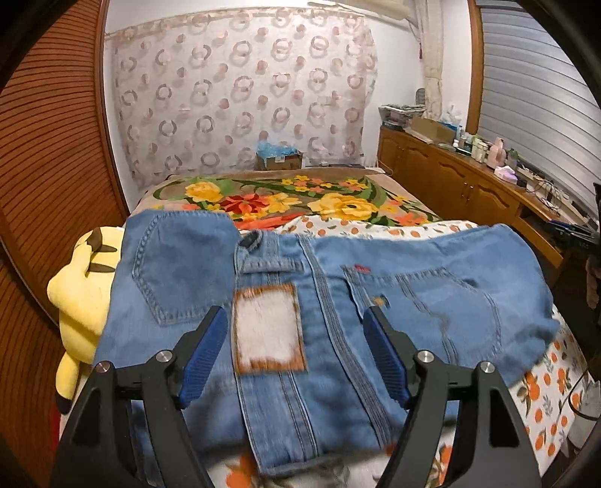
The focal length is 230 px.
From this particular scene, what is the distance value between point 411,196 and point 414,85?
1.482 meters

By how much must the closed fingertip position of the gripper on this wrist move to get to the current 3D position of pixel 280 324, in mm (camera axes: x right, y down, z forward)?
(-10, 18, 33)

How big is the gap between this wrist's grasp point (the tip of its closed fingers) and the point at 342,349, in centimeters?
5.1

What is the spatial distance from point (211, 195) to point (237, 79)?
3.679 ft

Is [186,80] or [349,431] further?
[186,80]

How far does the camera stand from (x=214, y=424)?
0.105 meters

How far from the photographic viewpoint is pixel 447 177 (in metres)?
1.250

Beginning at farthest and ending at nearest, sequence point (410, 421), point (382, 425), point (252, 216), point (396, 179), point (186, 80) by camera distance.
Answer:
point (396, 179), point (186, 80), point (252, 216), point (382, 425), point (410, 421)

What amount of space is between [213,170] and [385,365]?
6.449ft

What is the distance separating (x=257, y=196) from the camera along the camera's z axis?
98.6cm

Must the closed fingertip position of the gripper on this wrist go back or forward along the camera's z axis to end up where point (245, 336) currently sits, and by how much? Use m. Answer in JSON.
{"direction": "forward", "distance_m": 0.026}

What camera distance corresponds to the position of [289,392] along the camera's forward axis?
5.13 inches

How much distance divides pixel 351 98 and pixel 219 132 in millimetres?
1124

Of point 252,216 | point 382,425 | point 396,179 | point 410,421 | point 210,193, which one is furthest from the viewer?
point 396,179

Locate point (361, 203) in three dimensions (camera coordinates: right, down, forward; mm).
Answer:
(287, -210, 975)

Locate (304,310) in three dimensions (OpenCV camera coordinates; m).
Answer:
(0.007, 0.044, 0.172)

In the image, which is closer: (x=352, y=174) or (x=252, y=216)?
(x=252, y=216)

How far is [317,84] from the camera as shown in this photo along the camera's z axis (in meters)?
1.505

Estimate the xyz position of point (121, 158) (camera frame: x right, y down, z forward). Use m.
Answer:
(-1.515, -0.811, 1.486)

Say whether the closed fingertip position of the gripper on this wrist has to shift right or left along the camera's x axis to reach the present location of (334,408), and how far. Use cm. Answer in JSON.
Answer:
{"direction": "right", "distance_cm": 2.5}

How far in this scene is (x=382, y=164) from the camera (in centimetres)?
197.4

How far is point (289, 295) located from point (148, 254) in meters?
0.156

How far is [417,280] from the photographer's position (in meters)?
0.228

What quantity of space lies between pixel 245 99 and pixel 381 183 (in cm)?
119.9

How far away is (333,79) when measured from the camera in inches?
58.74

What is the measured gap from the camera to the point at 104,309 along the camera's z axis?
0.337 m

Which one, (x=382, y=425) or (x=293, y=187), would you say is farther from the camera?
(x=293, y=187)
